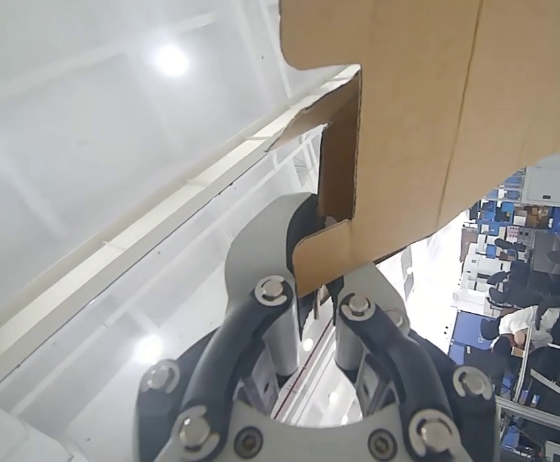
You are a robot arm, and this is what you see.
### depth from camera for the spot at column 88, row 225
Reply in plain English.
About 21.9 feet from the camera.

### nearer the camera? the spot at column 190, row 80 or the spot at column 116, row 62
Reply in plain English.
The spot at column 116, row 62 is closer to the camera.

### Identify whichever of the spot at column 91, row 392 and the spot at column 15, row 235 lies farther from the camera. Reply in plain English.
Farther: the spot at column 91, row 392

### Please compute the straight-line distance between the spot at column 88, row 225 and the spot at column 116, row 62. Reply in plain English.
They're about 11.1 feet apart.

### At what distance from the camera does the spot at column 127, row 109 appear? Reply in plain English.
Approximately 22.7 feet.

